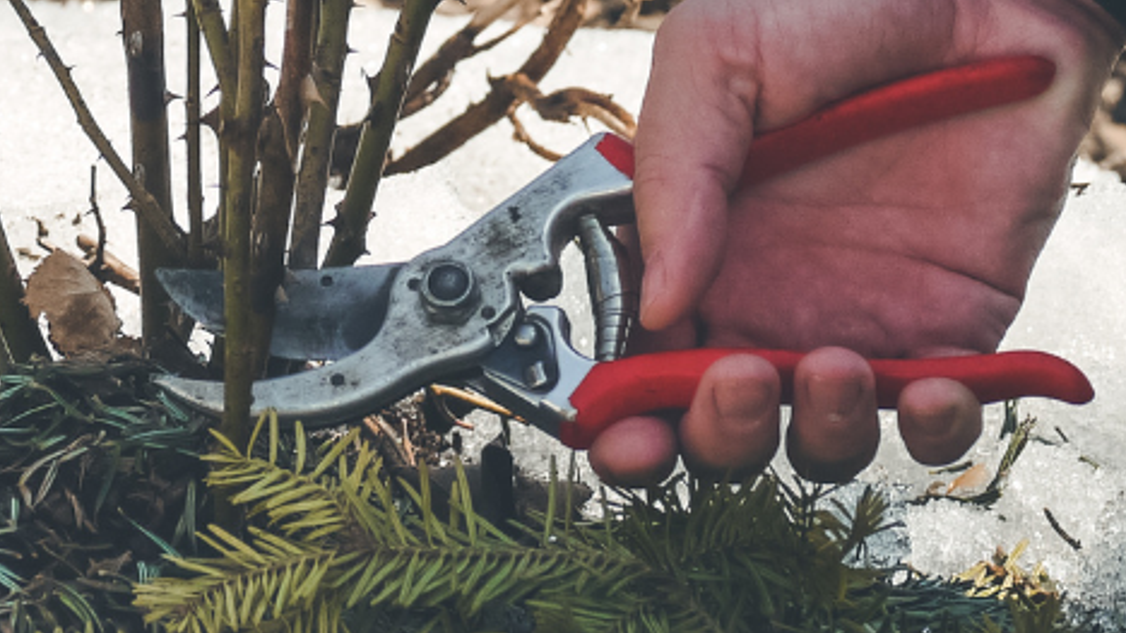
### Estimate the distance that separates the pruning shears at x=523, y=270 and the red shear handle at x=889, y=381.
3.6 inches

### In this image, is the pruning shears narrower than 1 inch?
no

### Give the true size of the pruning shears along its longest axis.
8.6 inches

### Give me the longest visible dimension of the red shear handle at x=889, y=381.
4.6 inches

